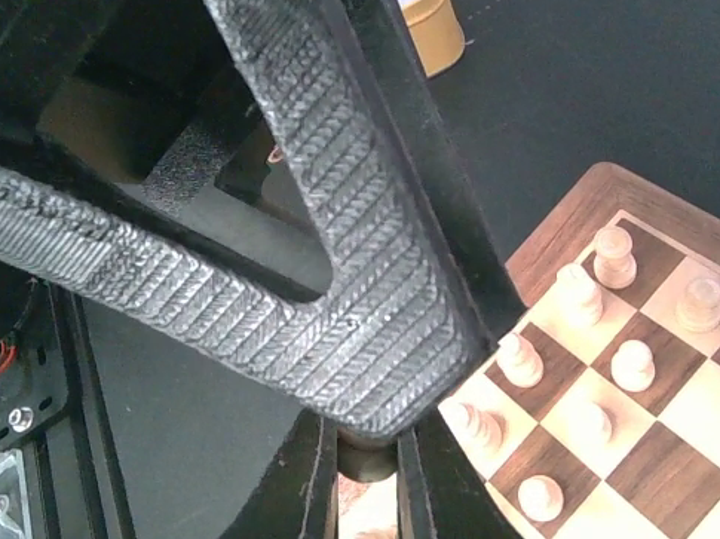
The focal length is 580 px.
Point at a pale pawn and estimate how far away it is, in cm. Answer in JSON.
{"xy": [578, 290], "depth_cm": 24.0}
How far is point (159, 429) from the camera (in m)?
0.327
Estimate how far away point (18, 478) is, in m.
0.346
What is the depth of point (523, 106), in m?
0.326
